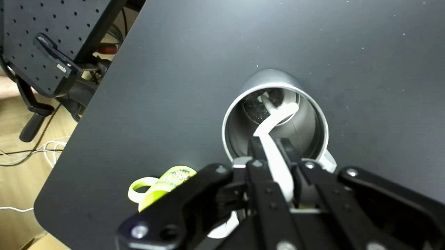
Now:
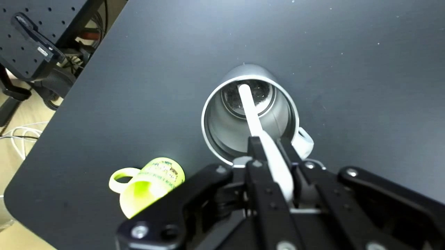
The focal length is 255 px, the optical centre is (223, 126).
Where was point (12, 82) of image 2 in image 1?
[36, 99]
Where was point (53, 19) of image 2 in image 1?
[70, 37]
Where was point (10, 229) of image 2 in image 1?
[45, 238]
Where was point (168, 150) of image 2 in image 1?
[189, 159]
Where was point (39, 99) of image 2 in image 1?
[67, 114]
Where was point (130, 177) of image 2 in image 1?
[149, 187]
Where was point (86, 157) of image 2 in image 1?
[107, 168]
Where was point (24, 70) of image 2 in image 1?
[47, 87]
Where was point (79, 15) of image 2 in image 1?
[94, 30]
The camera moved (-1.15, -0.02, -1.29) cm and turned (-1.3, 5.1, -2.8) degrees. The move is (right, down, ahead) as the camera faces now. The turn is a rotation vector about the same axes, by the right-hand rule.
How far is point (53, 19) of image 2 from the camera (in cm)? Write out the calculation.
Match in image 1: (70, 37)
Lens distortion: small
Corrected for the turn = (70, 37) rotated by (1.3, -5.1, 2.8) degrees = (41, 16)
Parallax in x = 41 - 53 = -12 px
Pixels from centre = 41 - 223 = -182 px
Depth = (focal length * move right - pixels from centre * move ahead) / parallax = (255 * (-1.15) - (-182) * (-1.29)) / (-12) = (-293.25 - 234.78) / (-12) = -528.03 / (-12) = 44.0 cm
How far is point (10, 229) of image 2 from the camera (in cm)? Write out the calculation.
Match in image 1: (45, 238)
Lens distortion: small
Corrected for the turn = (45, 238) rotated by (1.3, -5.1, 2.8) degrees = (5, 229)
Parallax in x = 5 - 10 = -5 px, too small to triangulate
Depth ~ 120.1 cm
